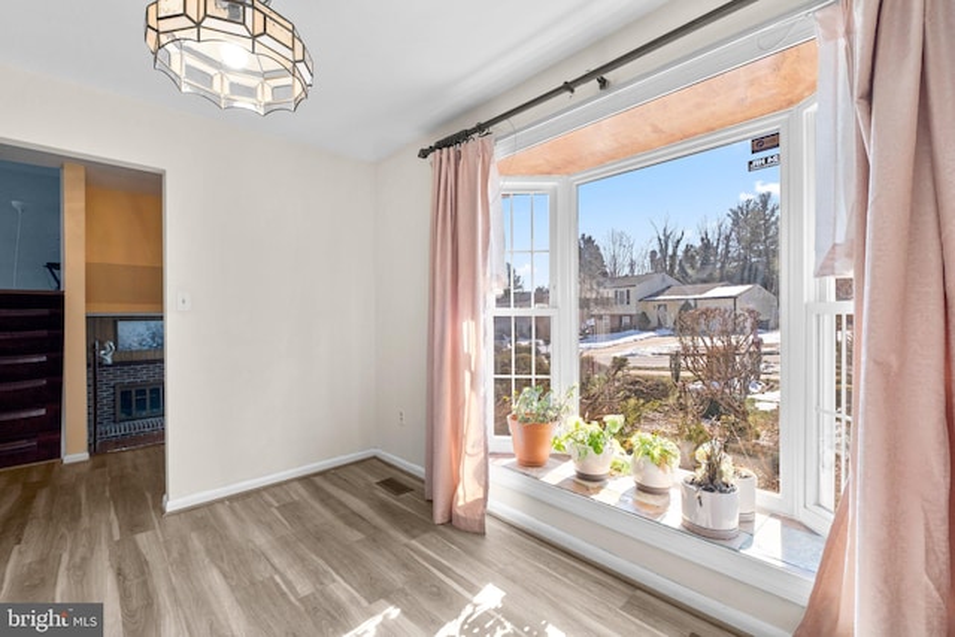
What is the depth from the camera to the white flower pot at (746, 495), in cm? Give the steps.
Edge pixels: (746, 468), (746, 522)
Physical span parallel to the image plane ~ 22.3 cm
Span in the image = 522 - 468 = 54 px
Focal length ~ 420 px
Distance from the camera = focal length * physical span / span in the image = 420 * 22.3 / 54 = 173.4 cm
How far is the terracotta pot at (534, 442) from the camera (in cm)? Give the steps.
Edge pixels: (531, 422), (531, 468)
Physical span parallel to the image plane ~ 25.9 cm
Span in the image = 468 - 422 = 46 px
Distance from the camera = focal length * physical span / span in the image = 420 * 25.9 / 46 = 236.5 cm
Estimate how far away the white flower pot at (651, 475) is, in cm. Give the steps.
Edge pixels: (631, 469), (677, 469)
Physical span parallel to the image plane ~ 21.5 cm
Span in the image = 677 - 631 = 46 px
Distance from the camera = focal length * physical span / span in the image = 420 * 21.5 / 46 = 196.3 cm
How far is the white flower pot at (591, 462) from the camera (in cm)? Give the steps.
Edge pixels: (569, 456), (613, 456)
Physical span parallel to the image plane ~ 22.5 cm
Span in the image = 613 - 569 = 44 px
Distance from the camera = focal length * physical span / span in the image = 420 * 22.5 / 44 = 214.8 cm
